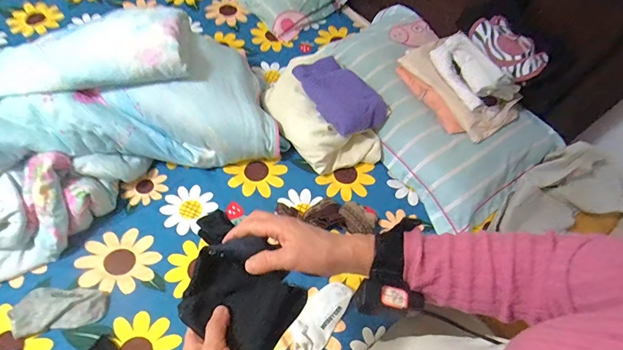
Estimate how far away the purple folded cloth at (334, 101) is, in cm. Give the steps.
Edges: (306, 64), (375, 129)
Physical size ~ 25.3 cm
Size in pixels = sqrt((375 - 306)**2 + (129 - 64)**2) = 95 px
Focal length ~ 340 px
Distance from the camera = focal length * physical size / size in pixels = 340 * 25.3 / 95 = 90.5 cm
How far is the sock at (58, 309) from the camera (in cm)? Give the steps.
Edges: (9, 317), (109, 298)
Physical size ~ 20.8 cm
Size in pixels = sqrt((109 - 9)**2 + (317 - 298)**2) = 102 px
Distance from the camera = focal length * physical size / size in pixels = 340 * 20.8 / 102 = 69.3 cm
